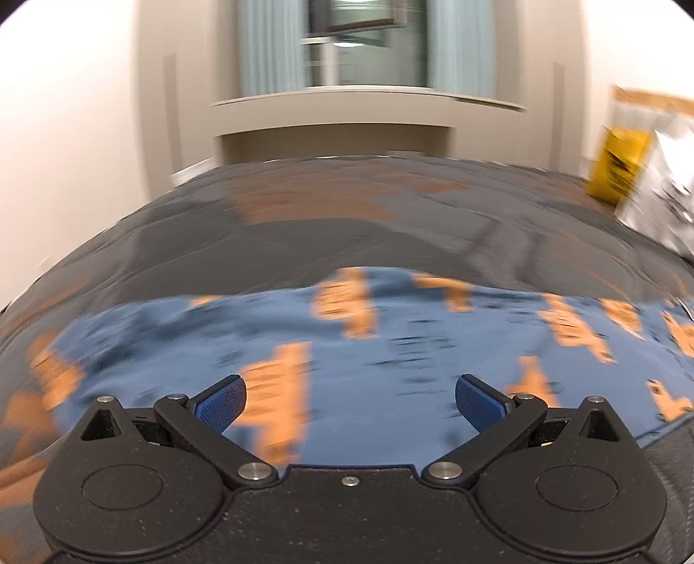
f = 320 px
How far away does the pants at (391, 347) sit from the point where this was shot? Tell me briefly.
Answer: Its depth is about 0.23 metres.
Camera-to-pixel (420, 164) range? Tell me briefly.
Answer: Its depth is about 1.08 metres.
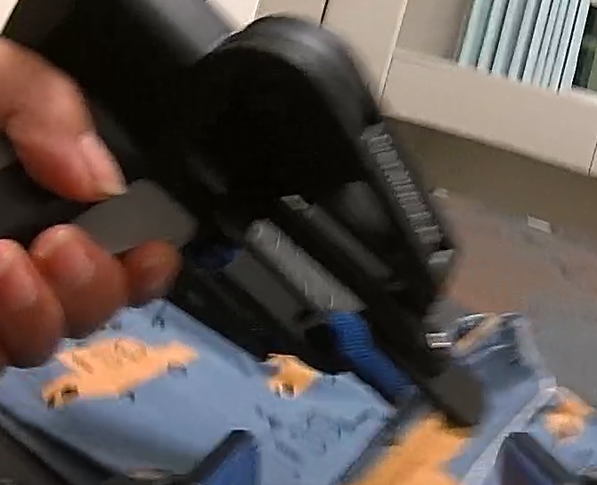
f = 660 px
How far away does pixel (521, 130) sit from the point where this was shot? Tell me briefly.
Answer: Its depth is about 1.86 metres.
Camera-to-pixel (418, 238) range? Tell me briefly.
Answer: Its depth is about 0.17 metres.
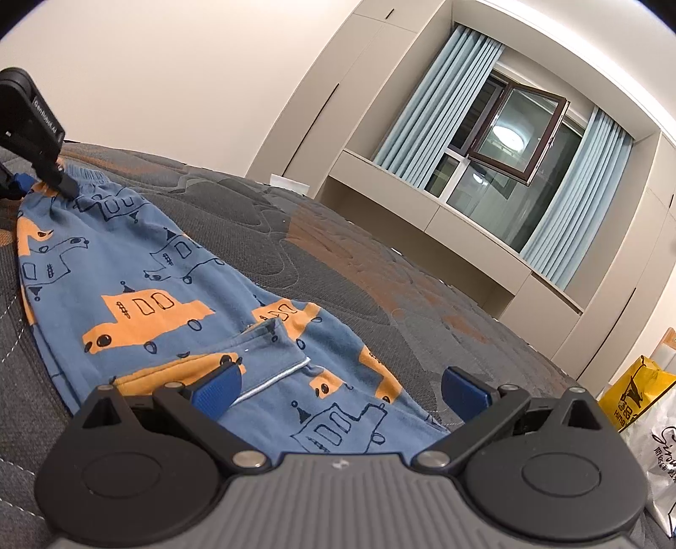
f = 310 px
How far away does pixel (247, 135) sit from the point where this was shot? Tell me briefly.
Answer: Its depth is about 1.78 metres.
Camera-to-pixel (388, 238) range? Tell me briefly.
Answer: Its depth is about 2.18 metres.
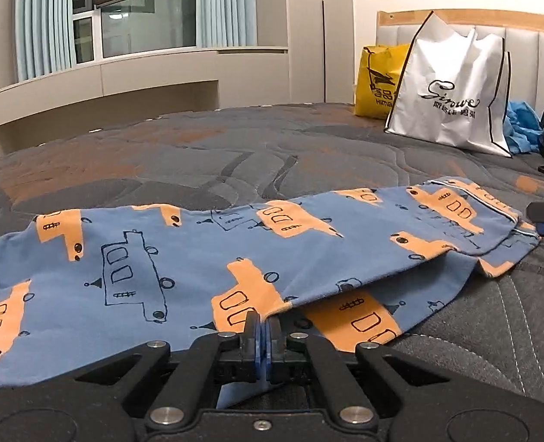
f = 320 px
How far away does pixel (499, 269) sit from the point where this was shot? Tell me briefly.
Answer: Its depth is about 0.21 metres.
Camera-to-pixel (468, 152) range? Tell me briefly.
Answer: Its depth is about 0.65 metres.
